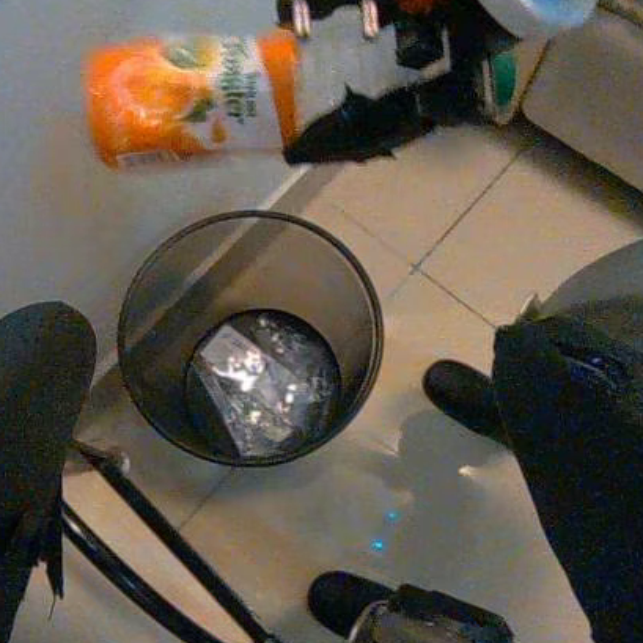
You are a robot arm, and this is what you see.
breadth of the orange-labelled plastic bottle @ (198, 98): 5 centimetres.
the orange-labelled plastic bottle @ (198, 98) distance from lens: 26 centimetres.
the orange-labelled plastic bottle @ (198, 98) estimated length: 9 centimetres.
